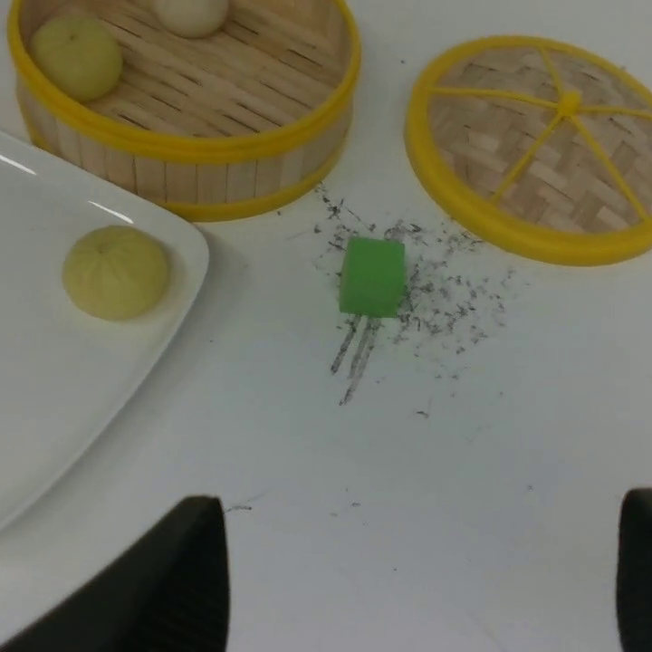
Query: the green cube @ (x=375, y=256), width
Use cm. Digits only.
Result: 3.8
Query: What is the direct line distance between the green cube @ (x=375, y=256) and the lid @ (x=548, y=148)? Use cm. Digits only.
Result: 16.9
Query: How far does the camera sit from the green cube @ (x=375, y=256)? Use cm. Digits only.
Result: 49.3
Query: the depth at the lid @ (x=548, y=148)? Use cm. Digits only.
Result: 57.6
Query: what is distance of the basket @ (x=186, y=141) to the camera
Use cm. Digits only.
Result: 47.5
